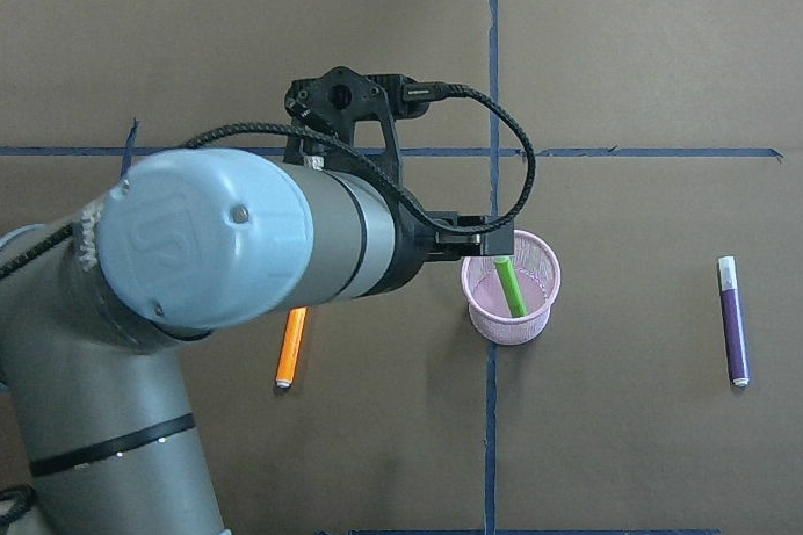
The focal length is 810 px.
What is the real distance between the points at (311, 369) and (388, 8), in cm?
43.7
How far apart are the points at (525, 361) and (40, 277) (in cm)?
51.3
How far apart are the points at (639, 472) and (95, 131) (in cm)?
68.9
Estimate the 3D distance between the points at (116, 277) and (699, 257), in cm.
63.3
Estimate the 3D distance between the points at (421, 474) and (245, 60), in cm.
51.0
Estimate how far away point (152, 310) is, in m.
0.337
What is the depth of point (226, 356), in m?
0.815
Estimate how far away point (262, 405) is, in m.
0.796
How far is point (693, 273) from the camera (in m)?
0.851
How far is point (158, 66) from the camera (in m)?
0.931
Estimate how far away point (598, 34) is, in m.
0.951
